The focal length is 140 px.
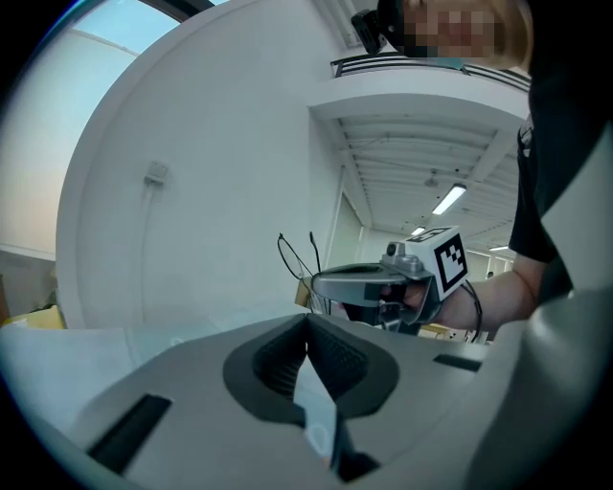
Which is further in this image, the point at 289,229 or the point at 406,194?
the point at 406,194

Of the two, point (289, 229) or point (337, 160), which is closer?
point (289, 229)

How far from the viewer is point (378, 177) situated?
2.19 metres

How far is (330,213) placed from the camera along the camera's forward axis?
187.0 centimetres

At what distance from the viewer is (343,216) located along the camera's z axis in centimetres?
267.0

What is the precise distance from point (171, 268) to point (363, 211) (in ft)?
11.82

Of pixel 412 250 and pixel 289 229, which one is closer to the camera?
pixel 412 250

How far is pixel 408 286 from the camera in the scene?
141mm

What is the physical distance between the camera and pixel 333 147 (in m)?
1.59

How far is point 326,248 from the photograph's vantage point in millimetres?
1943

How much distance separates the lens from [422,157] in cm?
139.7

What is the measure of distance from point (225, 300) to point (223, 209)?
52.3 centimetres

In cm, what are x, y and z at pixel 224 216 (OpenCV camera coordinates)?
(-42.4, -14.4, 69.3)

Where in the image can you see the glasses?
(299,254)

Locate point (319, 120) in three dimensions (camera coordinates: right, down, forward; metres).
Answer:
(0.136, -1.230, 1.167)

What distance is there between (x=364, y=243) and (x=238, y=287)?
4210mm

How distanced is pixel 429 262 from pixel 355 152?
86.33 inches

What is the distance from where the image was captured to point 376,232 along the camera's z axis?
4.34 meters
